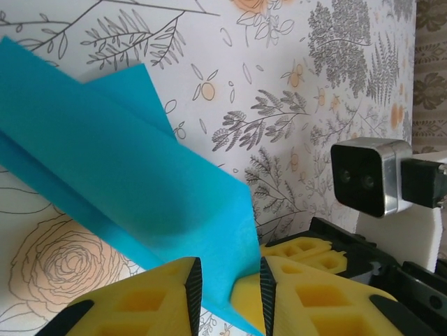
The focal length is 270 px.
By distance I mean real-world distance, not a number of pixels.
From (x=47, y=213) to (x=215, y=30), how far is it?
117mm

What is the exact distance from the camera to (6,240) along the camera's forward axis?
0.087 meters

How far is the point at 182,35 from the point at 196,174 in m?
0.069

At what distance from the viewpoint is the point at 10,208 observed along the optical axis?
0.286ft

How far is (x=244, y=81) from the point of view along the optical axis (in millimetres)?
164

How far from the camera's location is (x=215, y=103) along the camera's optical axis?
14.9cm

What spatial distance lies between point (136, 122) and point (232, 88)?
0.071 m

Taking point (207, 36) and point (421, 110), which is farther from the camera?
point (421, 110)

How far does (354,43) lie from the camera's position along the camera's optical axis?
286 mm

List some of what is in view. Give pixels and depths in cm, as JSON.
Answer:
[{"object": "flowered bench", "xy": [293, 84], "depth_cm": 20.4}]

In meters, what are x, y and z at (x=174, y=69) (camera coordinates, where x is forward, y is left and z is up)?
(0.128, 0.024, 0.047)

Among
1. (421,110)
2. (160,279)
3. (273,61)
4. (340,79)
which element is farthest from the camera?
(421,110)

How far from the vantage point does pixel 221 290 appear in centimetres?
13.5

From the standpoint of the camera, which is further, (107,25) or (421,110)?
(421,110)

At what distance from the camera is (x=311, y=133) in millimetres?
230

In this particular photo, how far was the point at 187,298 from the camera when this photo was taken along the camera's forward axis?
0.241ft

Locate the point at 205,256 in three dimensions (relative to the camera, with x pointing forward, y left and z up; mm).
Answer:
(125, 9, -40)
